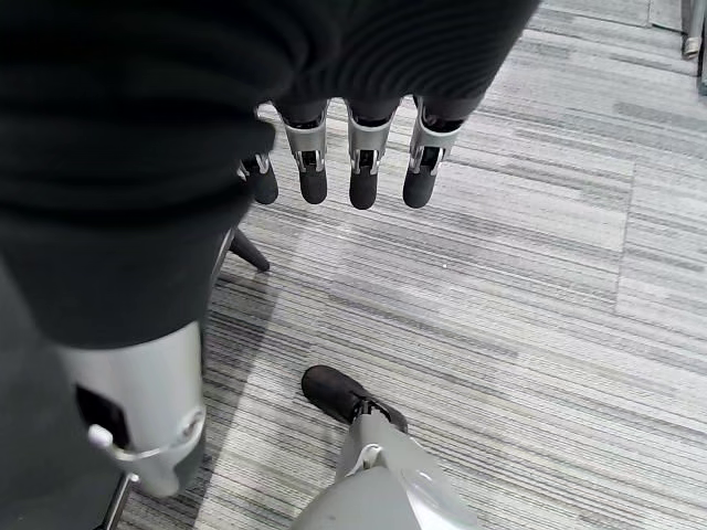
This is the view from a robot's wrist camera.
Could you figure out which of the spot at pixel 200,301 and the spot at pixel 635,223 is farther away?
Answer:
spot at pixel 635,223
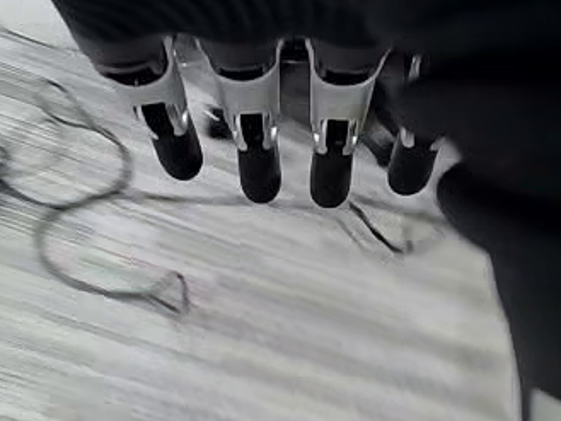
Could you figure out which of the spot at pixel 70,108 and the spot at pixel 534,321 is farther away?
Answer:
spot at pixel 70,108
